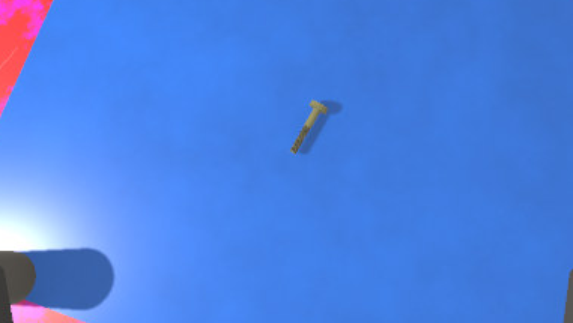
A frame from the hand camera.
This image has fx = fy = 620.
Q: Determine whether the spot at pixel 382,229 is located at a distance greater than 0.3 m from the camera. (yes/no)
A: Yes
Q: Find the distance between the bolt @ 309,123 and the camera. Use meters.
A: 0.390 m
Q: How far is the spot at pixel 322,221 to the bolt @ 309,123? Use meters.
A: 0.062 m
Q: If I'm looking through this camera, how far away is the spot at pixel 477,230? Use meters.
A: 0.374 m
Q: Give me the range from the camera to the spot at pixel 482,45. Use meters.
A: 0.392 m
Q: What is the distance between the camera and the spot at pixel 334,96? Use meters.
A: 0.400 m
